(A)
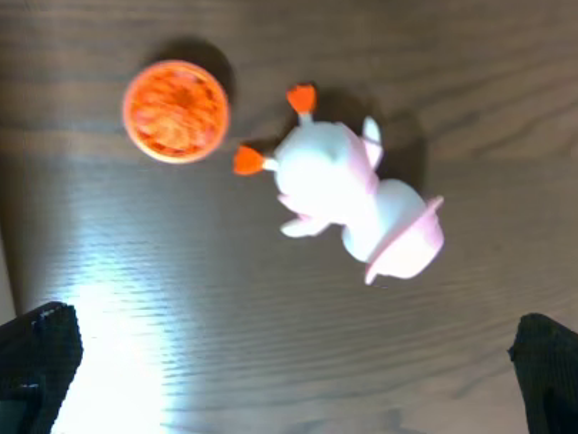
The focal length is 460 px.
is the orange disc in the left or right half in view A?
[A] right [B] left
[B] left
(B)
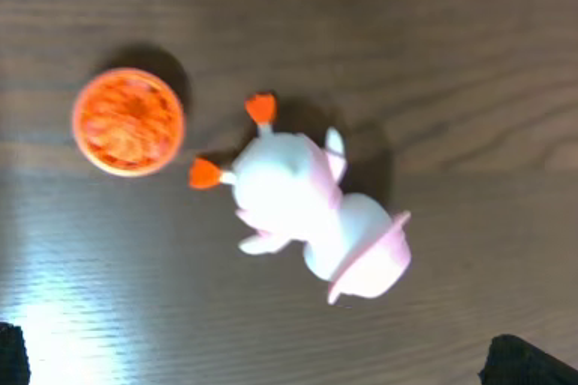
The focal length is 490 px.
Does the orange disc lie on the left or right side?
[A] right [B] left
[B] left
